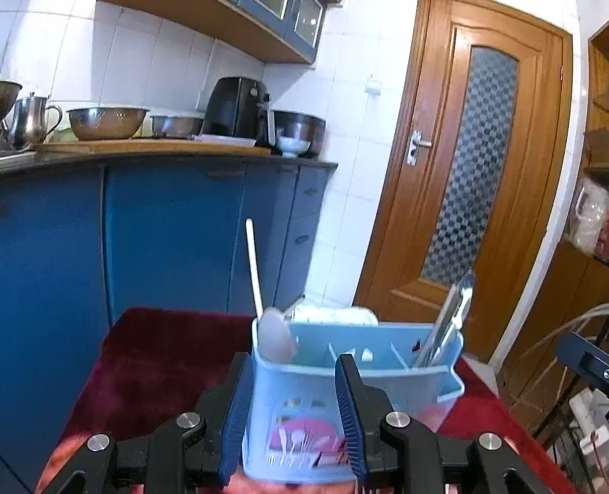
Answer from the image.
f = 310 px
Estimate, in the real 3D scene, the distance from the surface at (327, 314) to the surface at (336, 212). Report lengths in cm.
130.6 cm
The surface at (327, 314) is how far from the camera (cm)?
37.1 cm
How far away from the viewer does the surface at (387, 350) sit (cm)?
26.5 cm
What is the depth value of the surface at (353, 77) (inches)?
56.8 in
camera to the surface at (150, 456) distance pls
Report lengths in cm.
5.9 cm
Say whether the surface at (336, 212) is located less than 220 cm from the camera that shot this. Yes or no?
yes
